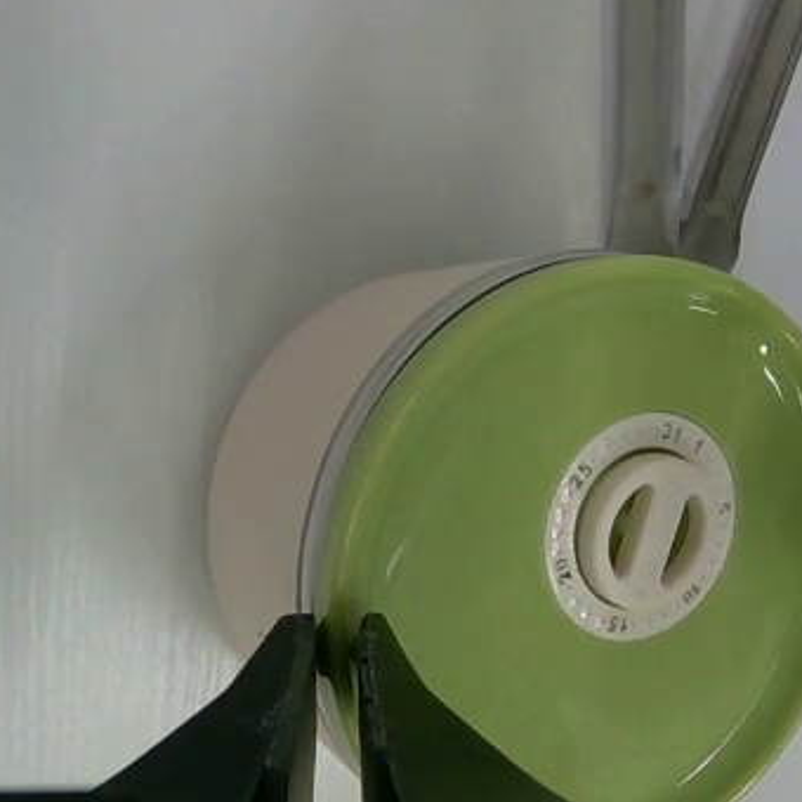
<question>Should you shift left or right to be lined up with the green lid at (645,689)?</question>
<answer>Right</answer>
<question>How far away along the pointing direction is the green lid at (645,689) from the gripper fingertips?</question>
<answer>About 6 millimetres</answer>
